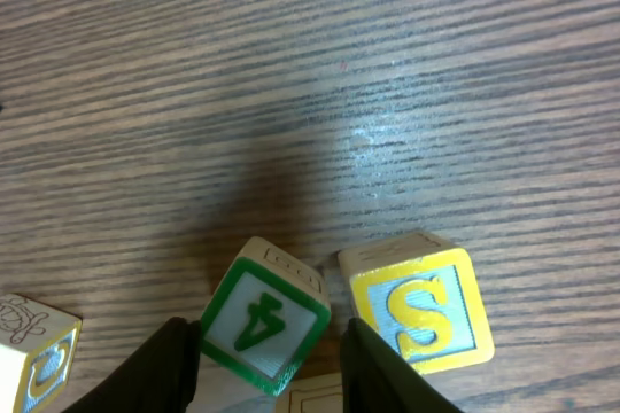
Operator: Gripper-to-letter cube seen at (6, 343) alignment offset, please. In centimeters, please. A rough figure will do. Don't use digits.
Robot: Left by eight centimetres; down by one centimetre.
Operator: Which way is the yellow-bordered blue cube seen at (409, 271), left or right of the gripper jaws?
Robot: Right.
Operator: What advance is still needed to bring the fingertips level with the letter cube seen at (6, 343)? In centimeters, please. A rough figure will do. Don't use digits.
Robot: One centimetre.
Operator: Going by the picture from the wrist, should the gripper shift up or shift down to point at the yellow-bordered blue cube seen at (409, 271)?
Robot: Up.
